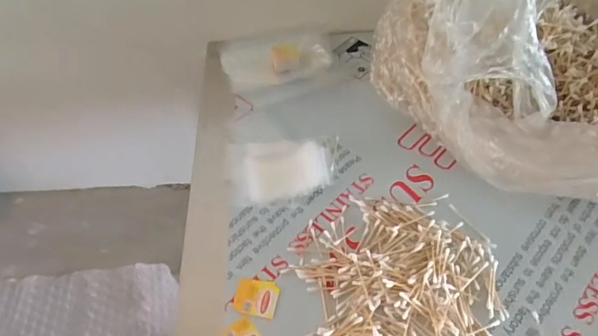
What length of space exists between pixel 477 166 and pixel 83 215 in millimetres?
989

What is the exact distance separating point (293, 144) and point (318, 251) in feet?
0.591

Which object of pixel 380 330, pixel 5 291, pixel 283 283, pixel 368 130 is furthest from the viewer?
pixel 5 291

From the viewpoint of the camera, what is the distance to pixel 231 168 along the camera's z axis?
67.1cm

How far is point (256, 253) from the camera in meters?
0.598

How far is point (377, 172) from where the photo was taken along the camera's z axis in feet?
2.222

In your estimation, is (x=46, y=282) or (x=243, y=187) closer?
(x=243, y=187)

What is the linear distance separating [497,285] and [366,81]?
40.0cm

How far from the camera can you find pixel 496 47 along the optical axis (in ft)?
1.597

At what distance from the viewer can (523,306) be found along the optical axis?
21.27 inches

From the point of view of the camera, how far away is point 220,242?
609mm

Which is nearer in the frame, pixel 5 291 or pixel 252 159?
pixel 252 159

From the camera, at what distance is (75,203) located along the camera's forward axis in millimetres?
1181

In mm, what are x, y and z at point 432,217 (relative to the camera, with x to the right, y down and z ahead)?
(179, 66, 608)

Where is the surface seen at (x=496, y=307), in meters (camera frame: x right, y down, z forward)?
(0.233, 0.164, 0.535)

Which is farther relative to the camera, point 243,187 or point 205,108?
point 205,108

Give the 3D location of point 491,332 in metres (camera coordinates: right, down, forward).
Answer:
(0.221, 0.189, 0.521)

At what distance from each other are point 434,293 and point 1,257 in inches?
41.27

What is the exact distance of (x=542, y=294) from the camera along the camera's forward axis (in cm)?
54.9

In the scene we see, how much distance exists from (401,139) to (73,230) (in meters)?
0.869

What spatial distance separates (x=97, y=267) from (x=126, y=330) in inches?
7.64

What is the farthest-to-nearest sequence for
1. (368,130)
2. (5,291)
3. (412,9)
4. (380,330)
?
(5,291), (368,130), (412,9), (380,330)

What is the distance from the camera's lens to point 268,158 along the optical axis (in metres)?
0.676
